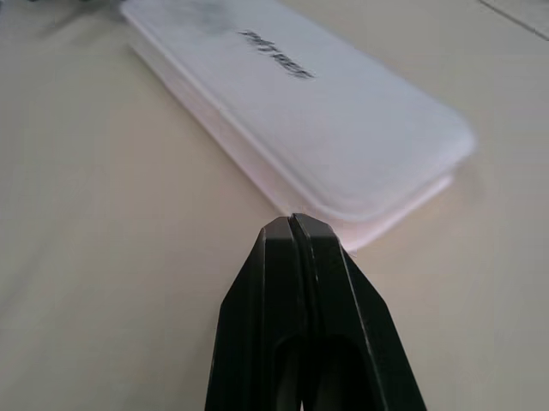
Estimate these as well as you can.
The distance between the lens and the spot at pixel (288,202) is 5.2 in.
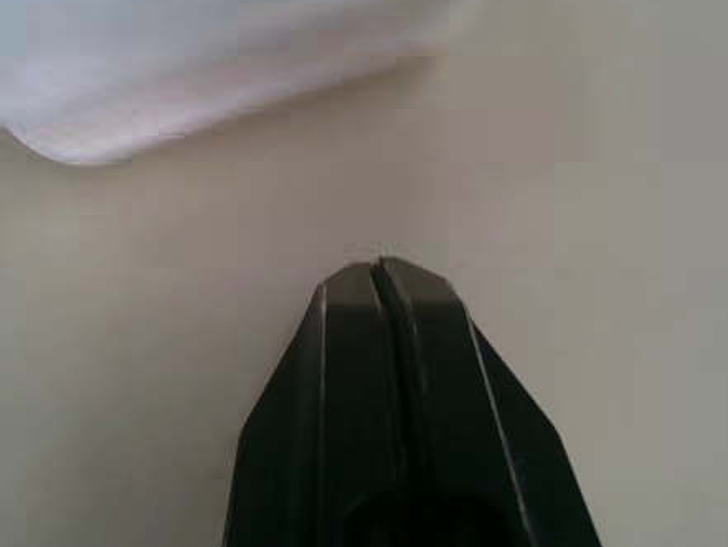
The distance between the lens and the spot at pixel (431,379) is 2.5 in.
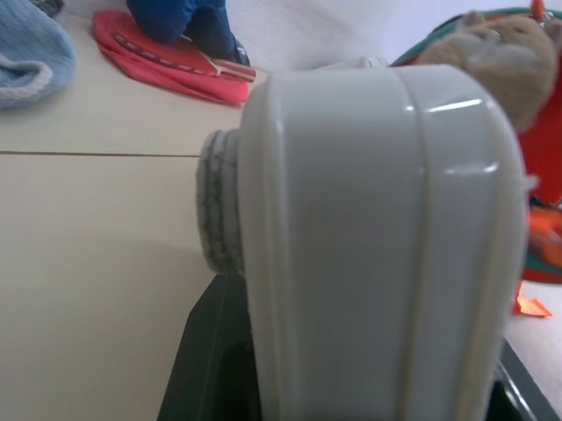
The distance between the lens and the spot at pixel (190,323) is 2.5 in.
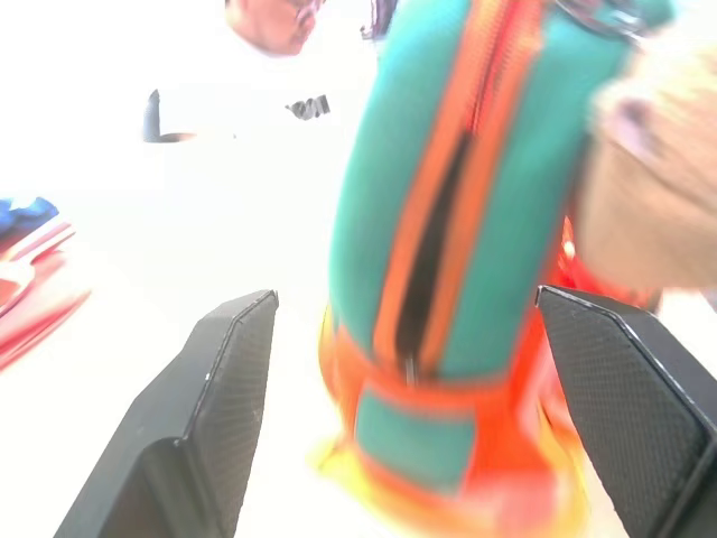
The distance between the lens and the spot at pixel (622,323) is 2.9 in.
